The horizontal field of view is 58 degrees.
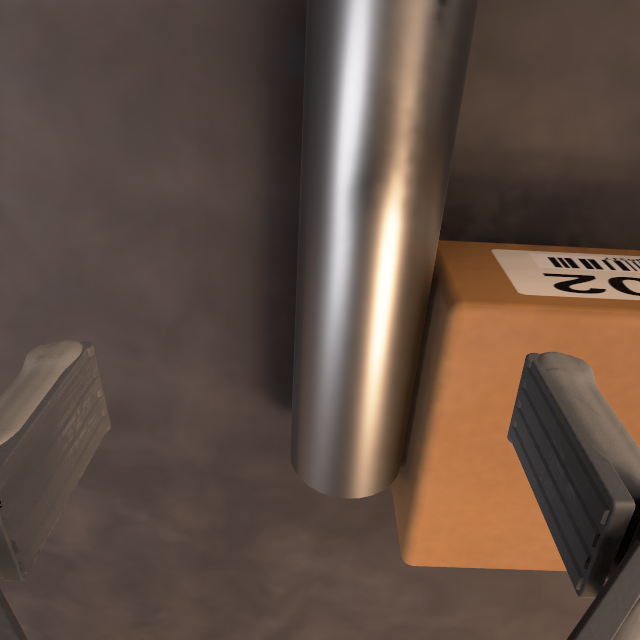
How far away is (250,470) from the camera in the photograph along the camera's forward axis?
11.83 inches

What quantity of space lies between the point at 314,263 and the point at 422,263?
0.119ft

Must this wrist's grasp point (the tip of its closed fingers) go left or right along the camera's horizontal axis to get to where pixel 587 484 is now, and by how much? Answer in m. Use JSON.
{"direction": "right", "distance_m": 0.048}

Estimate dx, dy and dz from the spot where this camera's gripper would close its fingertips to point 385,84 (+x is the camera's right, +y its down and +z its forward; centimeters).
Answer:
(2.1, -8.1, 2.4)

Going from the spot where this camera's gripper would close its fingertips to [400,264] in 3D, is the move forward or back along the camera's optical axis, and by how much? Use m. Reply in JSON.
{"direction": "forward", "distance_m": 0.053}

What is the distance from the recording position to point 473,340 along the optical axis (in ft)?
0.621

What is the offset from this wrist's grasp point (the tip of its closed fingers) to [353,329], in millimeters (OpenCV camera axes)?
(14, -13, 64)

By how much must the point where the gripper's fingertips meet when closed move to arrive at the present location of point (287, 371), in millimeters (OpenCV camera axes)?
(-13, 8, 133)

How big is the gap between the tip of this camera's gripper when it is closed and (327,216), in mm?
69

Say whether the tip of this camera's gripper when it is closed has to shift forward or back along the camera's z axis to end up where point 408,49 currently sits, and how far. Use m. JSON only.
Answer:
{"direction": "forward", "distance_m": 0.019}

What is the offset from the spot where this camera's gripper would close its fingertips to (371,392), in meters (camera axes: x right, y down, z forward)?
(0.022, 0.011, 0.078)

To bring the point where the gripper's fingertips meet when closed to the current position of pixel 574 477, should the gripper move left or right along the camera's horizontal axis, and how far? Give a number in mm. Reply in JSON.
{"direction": "right", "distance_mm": 49}

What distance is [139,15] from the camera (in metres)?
0.195

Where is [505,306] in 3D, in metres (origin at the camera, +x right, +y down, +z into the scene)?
(0.060, -0.004, 0.186)

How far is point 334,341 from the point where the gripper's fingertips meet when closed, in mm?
70

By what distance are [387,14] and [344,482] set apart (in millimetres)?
169

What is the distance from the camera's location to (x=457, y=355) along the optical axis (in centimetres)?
19.2

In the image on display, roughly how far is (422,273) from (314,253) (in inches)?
1.47

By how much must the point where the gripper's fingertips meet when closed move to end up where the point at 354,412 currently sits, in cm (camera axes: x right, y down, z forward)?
(1.6, 1.9, 8.2)

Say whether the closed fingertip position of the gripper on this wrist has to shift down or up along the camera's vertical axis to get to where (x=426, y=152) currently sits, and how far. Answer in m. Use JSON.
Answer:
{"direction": "up", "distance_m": 0.066}
